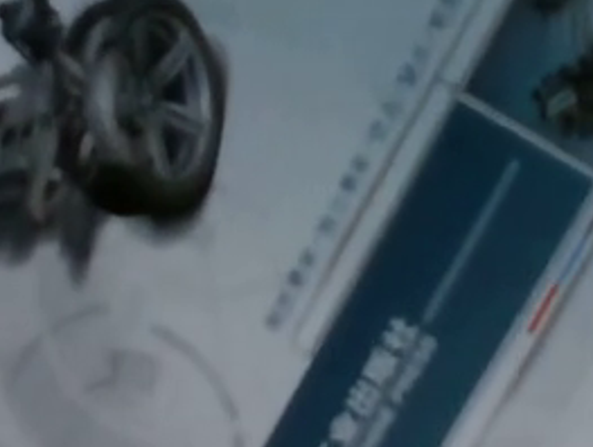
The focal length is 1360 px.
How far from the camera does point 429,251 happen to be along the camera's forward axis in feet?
0.569

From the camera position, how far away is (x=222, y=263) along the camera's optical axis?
185mm

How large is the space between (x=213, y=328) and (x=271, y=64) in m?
0.036

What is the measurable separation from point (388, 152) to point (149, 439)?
5.2 cm

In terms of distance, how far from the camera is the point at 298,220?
0.181 metres

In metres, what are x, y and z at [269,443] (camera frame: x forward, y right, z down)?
(0.182, -0.004, 0.029)

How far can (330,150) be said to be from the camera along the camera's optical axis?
7.05 inches

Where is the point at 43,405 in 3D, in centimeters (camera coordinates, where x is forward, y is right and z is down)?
(19.7, -3.6, 2.6)

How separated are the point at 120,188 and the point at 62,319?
2.1 cm

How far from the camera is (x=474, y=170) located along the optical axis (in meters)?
0.171

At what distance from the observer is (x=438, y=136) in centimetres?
17.3

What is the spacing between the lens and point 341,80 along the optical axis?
0.178 m

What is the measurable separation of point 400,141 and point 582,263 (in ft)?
0.092

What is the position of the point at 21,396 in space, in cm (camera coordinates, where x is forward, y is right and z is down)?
(19.9, -3.9, 2.5)

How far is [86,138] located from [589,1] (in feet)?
0.238

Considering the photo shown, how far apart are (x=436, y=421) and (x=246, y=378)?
2.7cm

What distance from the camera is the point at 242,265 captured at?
184 millimetres

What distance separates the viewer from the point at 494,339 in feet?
0.559
